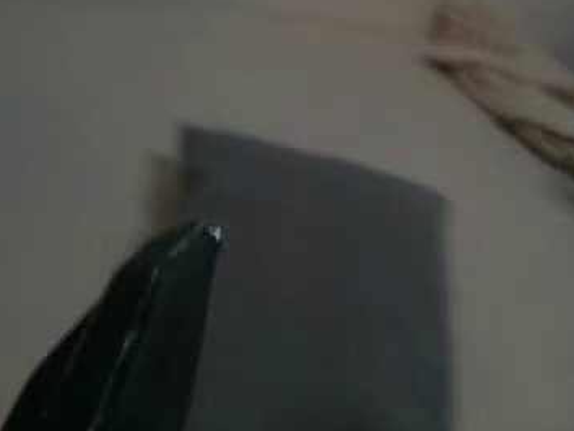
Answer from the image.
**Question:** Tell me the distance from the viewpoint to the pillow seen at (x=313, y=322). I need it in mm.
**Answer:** It's about 460 mm away.

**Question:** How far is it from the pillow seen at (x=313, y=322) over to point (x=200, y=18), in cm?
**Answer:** Best guess: 60.7 cm.

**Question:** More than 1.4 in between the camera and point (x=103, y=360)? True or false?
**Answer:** True

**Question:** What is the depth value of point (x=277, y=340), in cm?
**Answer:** It's about 44.4 cm away.

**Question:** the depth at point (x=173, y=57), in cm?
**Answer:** The camera is 84.7 cm from point (x=173, y=57).

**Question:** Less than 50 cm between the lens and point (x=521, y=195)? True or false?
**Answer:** False

